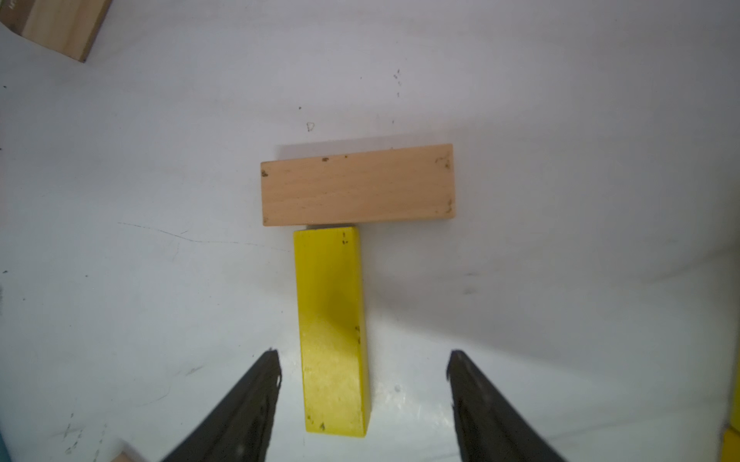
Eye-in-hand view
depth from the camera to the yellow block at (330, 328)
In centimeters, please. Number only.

12.0

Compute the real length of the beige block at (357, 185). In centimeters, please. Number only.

8.8

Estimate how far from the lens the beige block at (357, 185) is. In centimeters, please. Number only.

11.6

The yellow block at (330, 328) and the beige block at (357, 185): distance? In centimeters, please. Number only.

6.3

